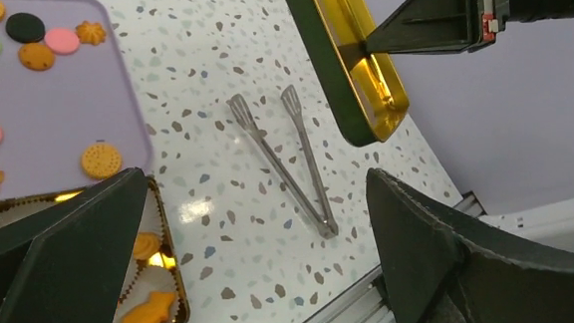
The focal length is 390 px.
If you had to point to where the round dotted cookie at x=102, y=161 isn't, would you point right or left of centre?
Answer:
Right.
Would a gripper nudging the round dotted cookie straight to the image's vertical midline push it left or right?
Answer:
Right.
